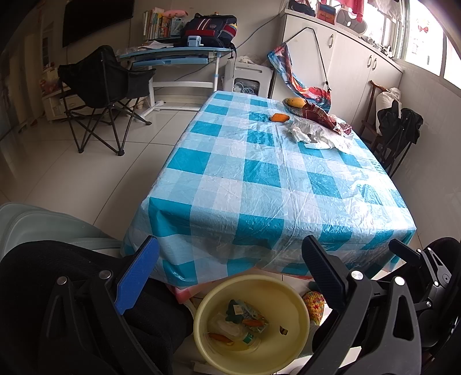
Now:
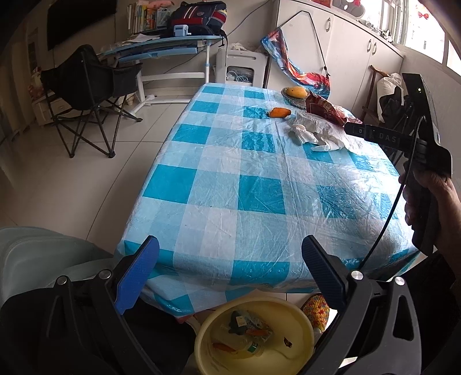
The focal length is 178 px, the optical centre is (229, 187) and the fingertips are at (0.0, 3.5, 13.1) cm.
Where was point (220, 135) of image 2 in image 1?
[229, 131]
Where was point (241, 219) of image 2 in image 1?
[245, 187]
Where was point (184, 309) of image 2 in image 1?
[188, 279]
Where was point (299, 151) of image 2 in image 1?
[294, 147]
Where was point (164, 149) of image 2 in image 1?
[184, 137]
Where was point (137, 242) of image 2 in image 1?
[160, 198]
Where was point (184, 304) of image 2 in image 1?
[189, 271]
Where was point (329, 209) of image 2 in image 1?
[318, 189]
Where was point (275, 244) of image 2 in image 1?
[272, 205]
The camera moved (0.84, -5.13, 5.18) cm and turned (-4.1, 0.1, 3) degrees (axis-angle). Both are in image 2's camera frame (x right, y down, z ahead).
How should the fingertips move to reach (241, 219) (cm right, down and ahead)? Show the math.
In image 1: (245, 187)
Lens distortion: small
Without the rotation = (245, 187) rotated by (4.1, -0.1, -3) degrees = (244, 173)
Parallax in y = 173 − 219 = -46 px
Pixels from centre = 173 − 187 = -14 px
Depth = (focal length × move down − pixels from centre × move ahead) / parallax = (178 × (-5.13) − (-14) × 5.18) / (-46) = (-913.14 − (-72.52)) / (-46) = -840.62 / (-46) = 18.3 cm
Right of the camera = (x − centre x) × depth / focal length = (241 − 229) × 18.3 / 178 = 1.2 cm
Down from the camera = (y − centre y) × depth / focal length = (219 − 187) × 18.3 / 178 = 3.3 cm
From the fingertips = (right, down, depth) − fingertips = (1.2, 3.3, 18.3) − (0.0, 3.5, 13.1) = (1.2, -0.2, 5.2) cm
Is that point where the fingertips would close? no
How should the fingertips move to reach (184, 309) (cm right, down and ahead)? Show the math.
In image 1: (188, 279)
Lens distortion: too large to triangulate
Depth ≈ 21.6 cm
Right of the camera ≈ -6.8 cm
Down from the camera ≈ 18.5 cm
From the fingertips = (right, down, depth) − fingertips = (-6.8, 18.5, 21.6) − (0.0, 3.5, 13.1) = (-6.8, 15.0, 8.5) cm
Is that point where the fingertips would close? no
